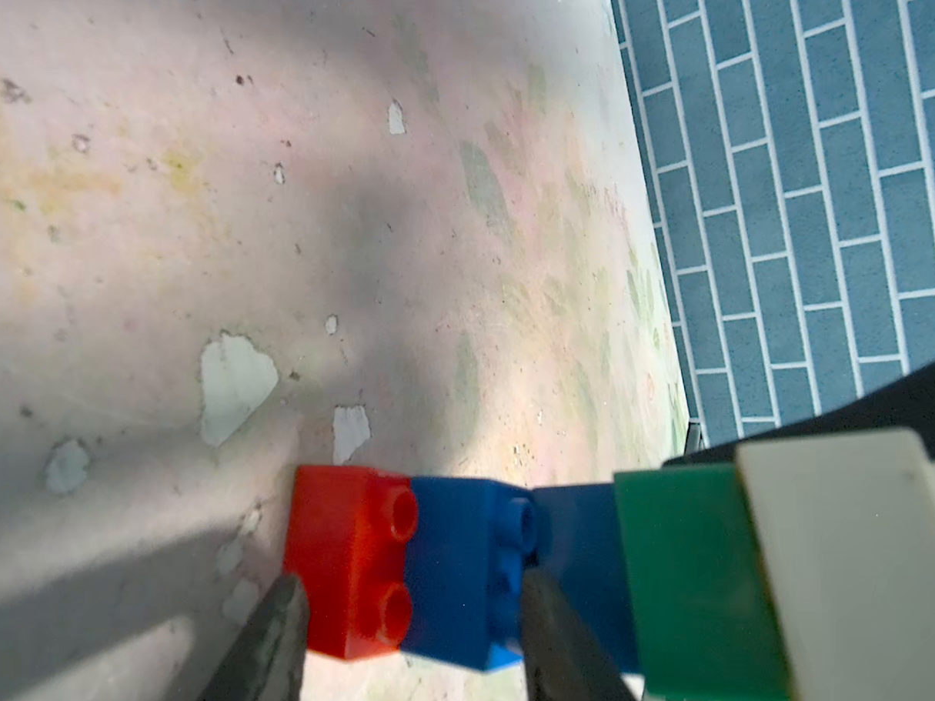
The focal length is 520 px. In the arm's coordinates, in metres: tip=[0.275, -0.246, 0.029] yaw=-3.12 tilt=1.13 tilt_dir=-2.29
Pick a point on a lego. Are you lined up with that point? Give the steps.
Lego: at (688, 574)
Going straight down, the gripper lands at: (412, 578)
Gap right in the picture ≈ 0.007 m
Gap up in the picture ≈ 0.005 m
Picture right, in the arm's axes = (cos(yaw), sin(yaw)) = (cos(-3.12), sin(-3.12)) = (-1.000, -0.022)
Picture up, in the arm's axes = (-sin(yaw), cos(yaw)) = (0.022, -1.000)
Move = gap right × picture right + gap up × picture up = 0.007 × (-1.000, -0.022) + 0.005 × (0.022, -1.000) = (-0.007, -0.005) m
New position = tip + move = (0.275, -0.246) + (-0.007, -0.005) = (0.268, -0.251) m
Distance to move = √((-0.007)² + (-0.005)²) = 0.009 m
Lined up (within 0.02 m)? 0.009 < 0.02, so yes
